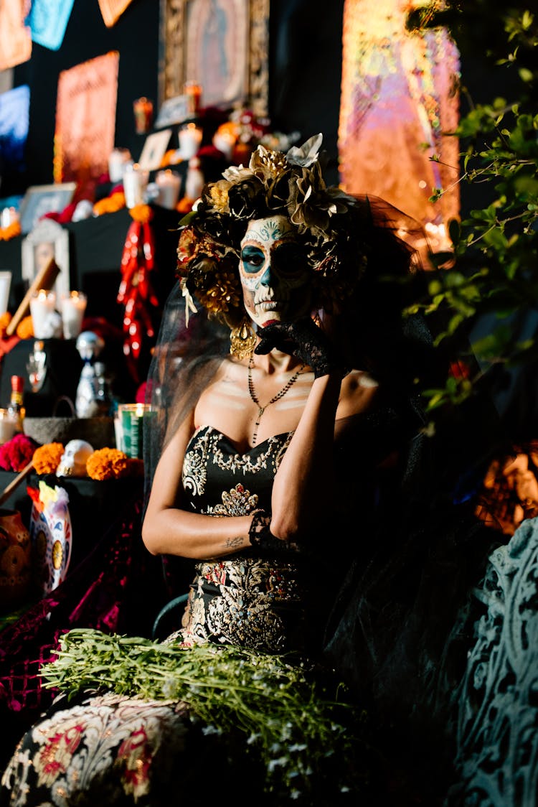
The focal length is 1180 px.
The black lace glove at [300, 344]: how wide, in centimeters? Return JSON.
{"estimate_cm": 8}
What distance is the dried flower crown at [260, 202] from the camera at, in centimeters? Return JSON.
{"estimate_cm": 230}
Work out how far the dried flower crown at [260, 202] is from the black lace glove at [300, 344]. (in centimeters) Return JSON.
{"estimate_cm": 33}
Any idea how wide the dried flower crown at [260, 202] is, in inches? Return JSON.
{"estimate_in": 14}
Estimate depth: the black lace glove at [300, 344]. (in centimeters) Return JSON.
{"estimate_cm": 215}
